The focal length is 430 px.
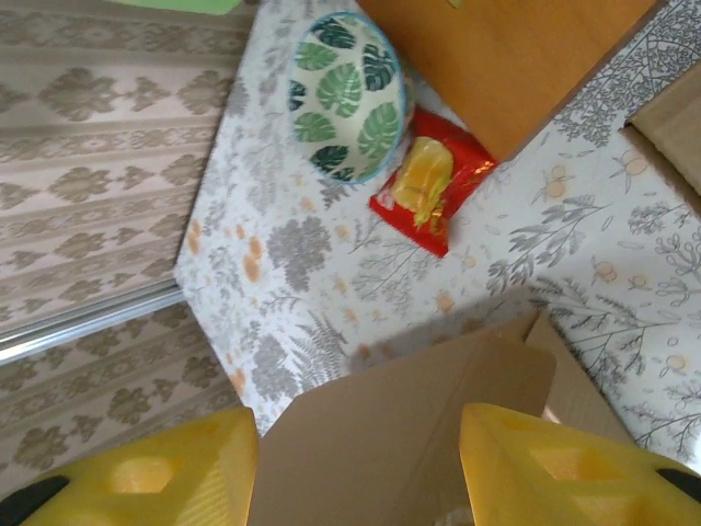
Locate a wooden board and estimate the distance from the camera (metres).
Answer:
(516,54), 0.258 metres

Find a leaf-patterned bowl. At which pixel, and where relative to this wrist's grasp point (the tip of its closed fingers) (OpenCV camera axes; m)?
(335, 93), offset (-0.017, -0.181, 0.274)

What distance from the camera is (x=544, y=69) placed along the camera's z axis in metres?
0.249

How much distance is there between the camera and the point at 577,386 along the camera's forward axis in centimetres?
27.6

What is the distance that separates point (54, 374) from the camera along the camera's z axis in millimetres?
734

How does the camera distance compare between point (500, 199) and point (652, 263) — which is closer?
point (652, 263)

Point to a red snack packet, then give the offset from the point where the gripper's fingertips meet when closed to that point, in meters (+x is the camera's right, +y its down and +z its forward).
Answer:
(433, 191), offset (0.059, -0.090, 0.230)

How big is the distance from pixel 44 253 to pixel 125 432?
34.1cm

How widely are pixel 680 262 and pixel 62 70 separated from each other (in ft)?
1.698

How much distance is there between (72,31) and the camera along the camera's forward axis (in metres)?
0.372

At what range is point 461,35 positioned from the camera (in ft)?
0.911

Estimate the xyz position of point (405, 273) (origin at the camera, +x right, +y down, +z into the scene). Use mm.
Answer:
(49, 10, 400)

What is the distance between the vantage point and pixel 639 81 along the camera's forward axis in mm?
233

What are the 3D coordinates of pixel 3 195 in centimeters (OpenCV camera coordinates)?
(-39.6, -7.6, 47.8)

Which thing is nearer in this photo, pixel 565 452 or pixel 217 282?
pixel 565 452

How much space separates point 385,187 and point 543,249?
0.438ft

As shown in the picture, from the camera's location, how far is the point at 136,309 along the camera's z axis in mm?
836

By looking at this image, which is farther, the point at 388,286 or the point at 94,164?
the point at 94,164

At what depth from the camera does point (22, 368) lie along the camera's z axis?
716mm

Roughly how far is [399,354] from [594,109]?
0.280 m
